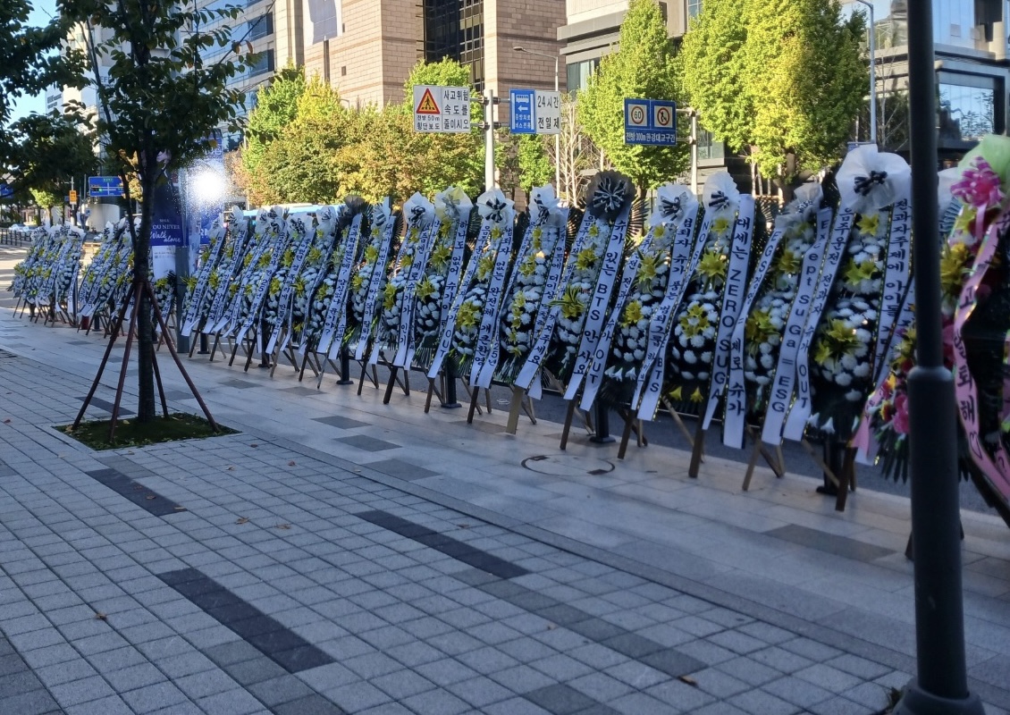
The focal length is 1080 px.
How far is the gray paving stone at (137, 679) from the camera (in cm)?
459.4
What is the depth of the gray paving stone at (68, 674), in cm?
465.6
